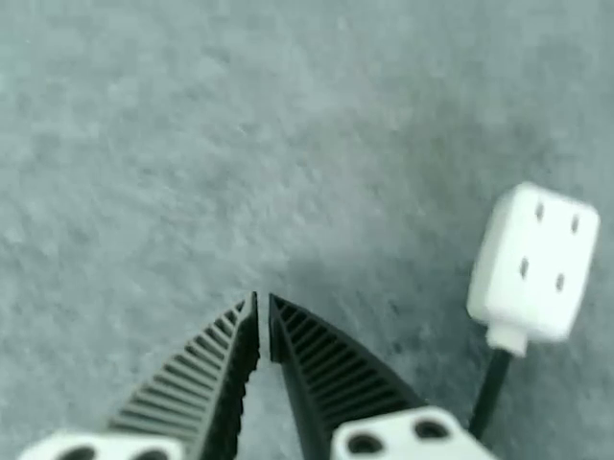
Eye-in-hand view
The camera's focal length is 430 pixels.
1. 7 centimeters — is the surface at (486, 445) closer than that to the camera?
No.
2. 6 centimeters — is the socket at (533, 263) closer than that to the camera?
No.
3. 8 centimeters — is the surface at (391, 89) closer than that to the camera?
No.
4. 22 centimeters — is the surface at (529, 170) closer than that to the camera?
Yes.
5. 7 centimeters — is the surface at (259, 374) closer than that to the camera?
No.
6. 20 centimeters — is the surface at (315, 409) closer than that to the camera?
Yes.
